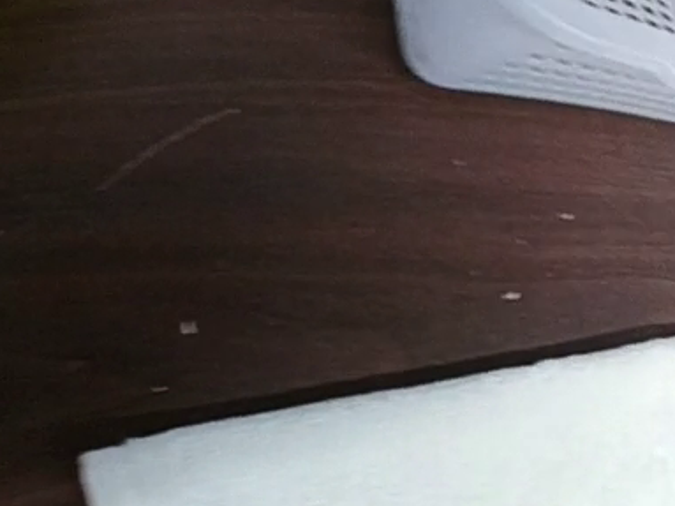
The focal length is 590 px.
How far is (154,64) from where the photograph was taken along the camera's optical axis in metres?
0.198

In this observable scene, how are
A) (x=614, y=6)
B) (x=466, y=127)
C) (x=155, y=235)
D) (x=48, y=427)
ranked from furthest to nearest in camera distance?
1. (x=614, y=6)
2. (x=466, y=127)
3. (x=155, y=235)
4. (x=48, y=427)

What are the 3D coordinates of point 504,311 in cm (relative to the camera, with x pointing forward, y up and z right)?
(22.1, -2.2, 6.4)

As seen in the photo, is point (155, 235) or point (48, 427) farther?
point (155, 235)

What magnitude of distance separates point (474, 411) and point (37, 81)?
195 mm

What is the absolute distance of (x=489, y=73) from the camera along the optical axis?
0.197 m

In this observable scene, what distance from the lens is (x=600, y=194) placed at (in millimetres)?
248

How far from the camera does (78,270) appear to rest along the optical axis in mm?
177

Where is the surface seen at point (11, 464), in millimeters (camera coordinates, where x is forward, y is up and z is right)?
(158, -63, -103)

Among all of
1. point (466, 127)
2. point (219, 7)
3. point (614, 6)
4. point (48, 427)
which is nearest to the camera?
point (48, 427)

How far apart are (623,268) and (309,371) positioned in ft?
0.493

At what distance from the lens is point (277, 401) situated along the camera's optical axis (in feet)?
0.617

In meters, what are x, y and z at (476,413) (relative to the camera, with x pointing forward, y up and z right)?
(0.206, -0.058, 0.051)

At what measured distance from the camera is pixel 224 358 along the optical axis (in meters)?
0.186

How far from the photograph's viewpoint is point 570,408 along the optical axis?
220 mm

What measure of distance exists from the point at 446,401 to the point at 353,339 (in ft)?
0.134

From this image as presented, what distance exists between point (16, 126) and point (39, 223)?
3.5cm

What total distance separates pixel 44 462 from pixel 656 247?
26.9 centimetres

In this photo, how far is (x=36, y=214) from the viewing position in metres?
0.176

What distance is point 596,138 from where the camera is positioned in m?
0.255

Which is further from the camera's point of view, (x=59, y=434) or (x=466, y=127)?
(x=466, y=127)

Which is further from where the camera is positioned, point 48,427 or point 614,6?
point 614,6

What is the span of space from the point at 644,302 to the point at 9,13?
0.948 feet
